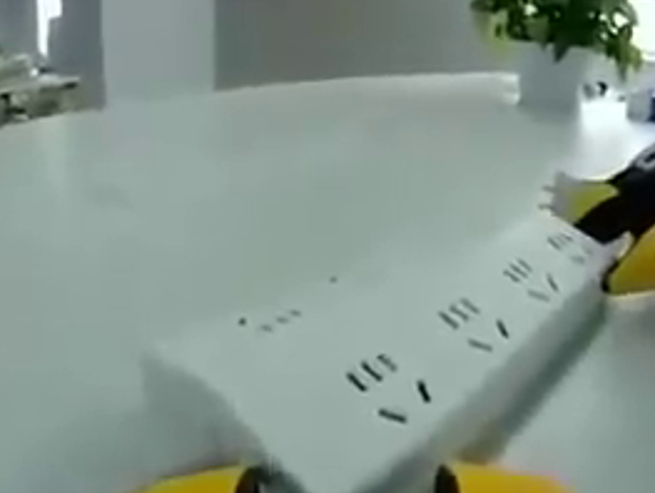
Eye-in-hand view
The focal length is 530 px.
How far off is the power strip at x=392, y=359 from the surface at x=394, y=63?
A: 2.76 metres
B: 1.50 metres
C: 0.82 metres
A
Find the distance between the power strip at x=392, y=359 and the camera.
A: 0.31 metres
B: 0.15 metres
B
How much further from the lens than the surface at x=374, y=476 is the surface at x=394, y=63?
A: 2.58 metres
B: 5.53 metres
A
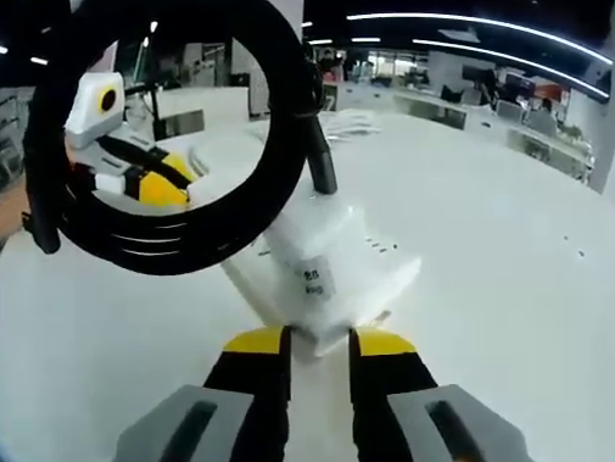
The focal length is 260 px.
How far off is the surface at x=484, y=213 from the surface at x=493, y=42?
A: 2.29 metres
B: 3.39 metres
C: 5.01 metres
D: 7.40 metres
C
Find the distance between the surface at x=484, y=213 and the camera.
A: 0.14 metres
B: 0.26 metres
B
